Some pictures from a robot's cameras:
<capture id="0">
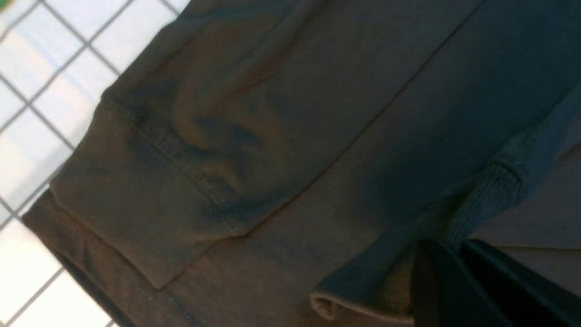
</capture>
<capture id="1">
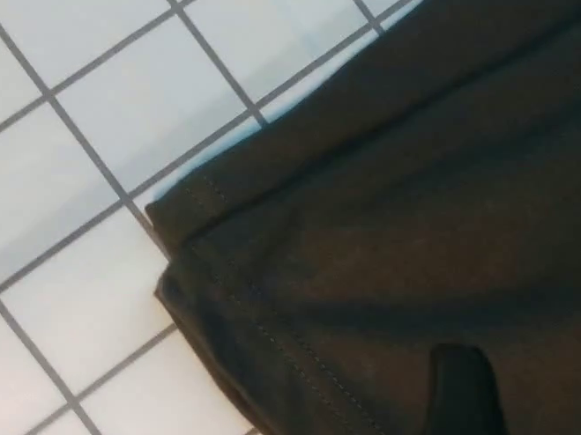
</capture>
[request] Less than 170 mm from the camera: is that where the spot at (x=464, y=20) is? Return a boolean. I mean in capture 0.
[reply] False
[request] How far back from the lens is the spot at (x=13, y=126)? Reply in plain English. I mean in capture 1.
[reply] It's about 251 mm away.
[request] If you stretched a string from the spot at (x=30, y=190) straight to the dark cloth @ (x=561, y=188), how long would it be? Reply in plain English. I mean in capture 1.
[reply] About 163 mm apart.
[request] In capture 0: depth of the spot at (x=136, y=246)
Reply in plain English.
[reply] Roughly 213 mm.
